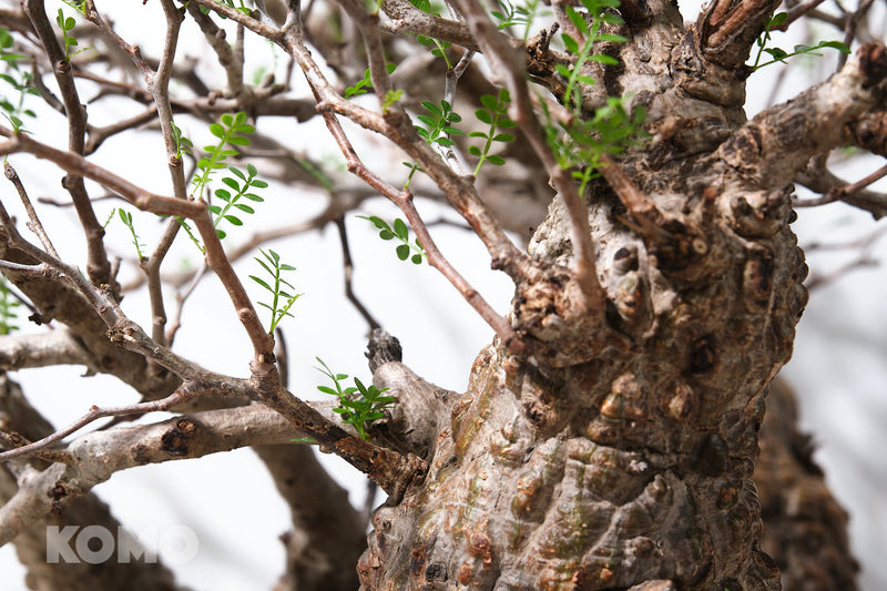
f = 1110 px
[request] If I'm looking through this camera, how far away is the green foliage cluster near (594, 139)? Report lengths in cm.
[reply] The camera is 33.9 centimeters from the green foliage cluster near (594, 139).
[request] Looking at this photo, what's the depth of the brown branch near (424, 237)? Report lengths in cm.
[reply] About 36.9 centimeters from the camera.
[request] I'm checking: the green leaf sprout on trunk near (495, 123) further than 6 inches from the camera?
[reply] Yep
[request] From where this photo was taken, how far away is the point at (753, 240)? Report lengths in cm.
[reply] I'd estimate 35.2 centimeters.
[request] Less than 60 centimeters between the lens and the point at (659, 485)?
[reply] Yep
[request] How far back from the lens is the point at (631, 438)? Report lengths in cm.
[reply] 36.8 centimeters or so.
